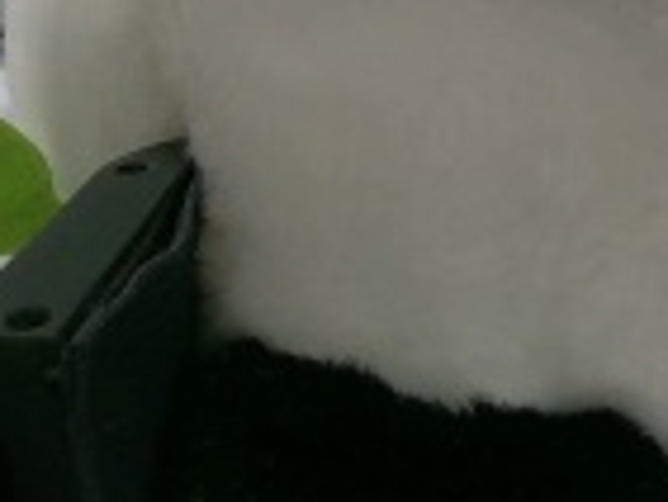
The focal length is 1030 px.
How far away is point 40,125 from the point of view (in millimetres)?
116

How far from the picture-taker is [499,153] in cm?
8.7

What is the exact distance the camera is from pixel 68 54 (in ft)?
0.340

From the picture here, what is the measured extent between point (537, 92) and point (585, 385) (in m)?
0.026

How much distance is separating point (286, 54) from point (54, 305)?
0.091ft

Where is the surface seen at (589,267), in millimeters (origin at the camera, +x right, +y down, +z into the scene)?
(21, 1, 83)

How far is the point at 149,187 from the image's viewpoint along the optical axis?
0.289ft

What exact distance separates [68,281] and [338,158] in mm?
24

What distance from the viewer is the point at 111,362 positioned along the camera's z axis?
0.074 m

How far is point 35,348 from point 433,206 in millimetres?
32

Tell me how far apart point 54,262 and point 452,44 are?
34 millimetres

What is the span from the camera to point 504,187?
8.6 cm

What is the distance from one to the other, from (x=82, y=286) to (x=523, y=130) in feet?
0.136

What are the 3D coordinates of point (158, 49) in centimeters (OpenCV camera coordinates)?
(-1.5, -1.8, 9.4)

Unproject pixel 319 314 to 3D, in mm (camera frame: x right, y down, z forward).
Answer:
(-1, 5, 90)

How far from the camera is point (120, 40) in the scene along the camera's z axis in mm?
98

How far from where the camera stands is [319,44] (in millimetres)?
84

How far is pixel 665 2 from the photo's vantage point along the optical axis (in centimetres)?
7.9
